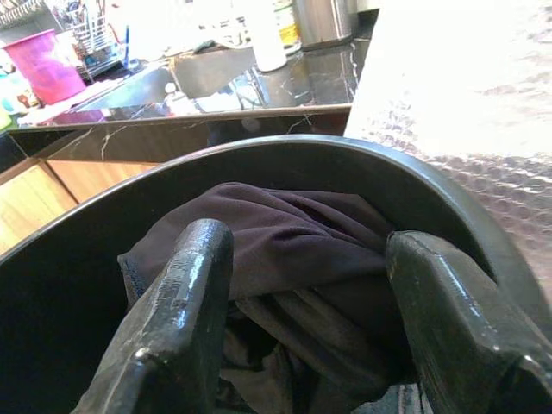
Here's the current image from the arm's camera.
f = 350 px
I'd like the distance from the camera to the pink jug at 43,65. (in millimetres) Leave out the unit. 1110
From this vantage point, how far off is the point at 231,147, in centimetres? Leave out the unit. 25
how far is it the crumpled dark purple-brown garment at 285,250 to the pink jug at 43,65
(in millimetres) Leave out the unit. 1303
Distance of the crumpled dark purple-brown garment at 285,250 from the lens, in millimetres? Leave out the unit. 154
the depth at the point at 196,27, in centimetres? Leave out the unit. 111
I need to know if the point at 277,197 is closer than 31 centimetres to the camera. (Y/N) Y
